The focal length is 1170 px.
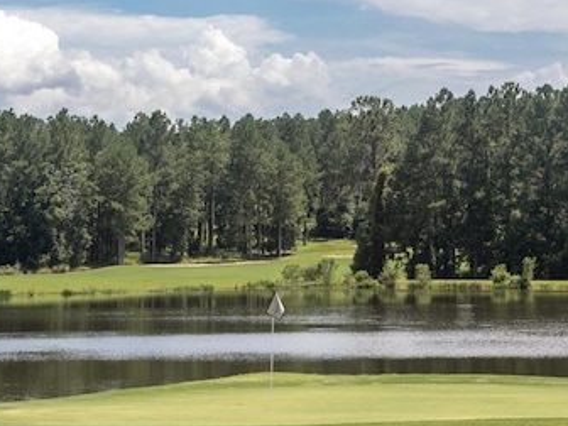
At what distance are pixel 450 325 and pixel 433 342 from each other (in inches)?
433

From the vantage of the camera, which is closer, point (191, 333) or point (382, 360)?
point (382, 360)

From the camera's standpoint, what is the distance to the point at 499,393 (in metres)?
27.0

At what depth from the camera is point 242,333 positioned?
211 ft

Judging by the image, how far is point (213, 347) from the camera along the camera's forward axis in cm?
5574

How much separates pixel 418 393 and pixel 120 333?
3970 cm

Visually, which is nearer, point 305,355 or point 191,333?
point 305,355

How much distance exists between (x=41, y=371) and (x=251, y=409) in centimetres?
2479

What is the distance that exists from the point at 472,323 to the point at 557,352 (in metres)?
18.1

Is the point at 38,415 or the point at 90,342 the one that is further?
the point at 90,342

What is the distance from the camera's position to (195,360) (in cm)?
4994

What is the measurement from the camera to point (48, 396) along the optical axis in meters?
39.1

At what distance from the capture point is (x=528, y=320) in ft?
226

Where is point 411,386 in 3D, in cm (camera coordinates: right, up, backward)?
(332, -451, -3044)

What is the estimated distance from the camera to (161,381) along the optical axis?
141ft

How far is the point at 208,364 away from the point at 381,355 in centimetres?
748

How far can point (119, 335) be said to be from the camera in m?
64.5

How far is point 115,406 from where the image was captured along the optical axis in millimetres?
26041

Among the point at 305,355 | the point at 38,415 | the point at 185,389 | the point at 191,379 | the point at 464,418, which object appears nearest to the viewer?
the point at 464,418

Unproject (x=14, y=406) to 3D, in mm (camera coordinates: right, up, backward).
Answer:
(-6057, -4353, -26647)

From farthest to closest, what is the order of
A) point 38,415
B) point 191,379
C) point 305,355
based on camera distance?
1. point 305,355
2. point 191,379
3. point 38,415

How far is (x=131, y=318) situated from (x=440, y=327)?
888 inches

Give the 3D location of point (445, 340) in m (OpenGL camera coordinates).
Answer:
(7.80, -6.17, -56.41)
